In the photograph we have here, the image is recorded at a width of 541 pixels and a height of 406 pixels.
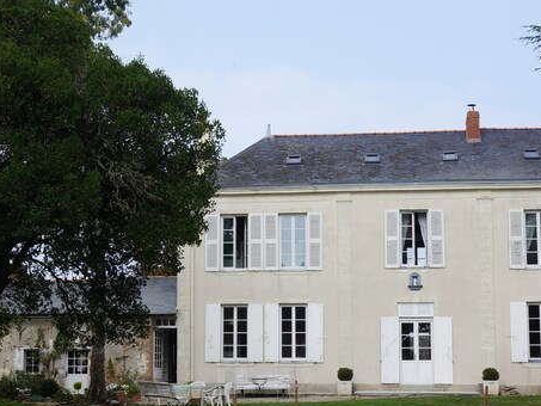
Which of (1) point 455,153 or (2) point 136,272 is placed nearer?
(2) point 136,272

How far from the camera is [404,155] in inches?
1011

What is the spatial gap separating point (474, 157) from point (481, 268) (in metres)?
2.92

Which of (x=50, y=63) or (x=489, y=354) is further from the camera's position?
(x=489, y=354)

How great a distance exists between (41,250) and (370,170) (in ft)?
38.6

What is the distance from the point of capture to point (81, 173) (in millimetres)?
13878

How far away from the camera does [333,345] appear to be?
24.0m

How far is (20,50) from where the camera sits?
14.1m

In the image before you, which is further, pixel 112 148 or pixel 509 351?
pixel 509 351

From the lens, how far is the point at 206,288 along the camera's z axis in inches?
967

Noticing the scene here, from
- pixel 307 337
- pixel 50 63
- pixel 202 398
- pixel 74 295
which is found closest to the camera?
pixel 50 63

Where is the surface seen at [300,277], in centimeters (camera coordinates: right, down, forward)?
(69, 175, 2440)

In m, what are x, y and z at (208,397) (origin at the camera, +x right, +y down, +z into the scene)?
(-1.25, 3.90, 20.75)

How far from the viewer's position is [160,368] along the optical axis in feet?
86.0

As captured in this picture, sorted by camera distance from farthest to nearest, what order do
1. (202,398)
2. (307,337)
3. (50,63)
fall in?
(307,337) > (202,398) > (50,63)

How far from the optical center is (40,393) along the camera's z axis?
80.9ft

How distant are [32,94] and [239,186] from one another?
11014 mm

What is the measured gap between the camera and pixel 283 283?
80.0 ft

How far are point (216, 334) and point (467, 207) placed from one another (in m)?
6.52

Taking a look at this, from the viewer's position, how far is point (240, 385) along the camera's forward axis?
22837 millimetres

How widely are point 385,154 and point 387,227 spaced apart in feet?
7.80

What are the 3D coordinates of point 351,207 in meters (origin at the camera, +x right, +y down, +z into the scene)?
(1.89, 0.10, 24.40)

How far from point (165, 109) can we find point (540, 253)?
11884 mm
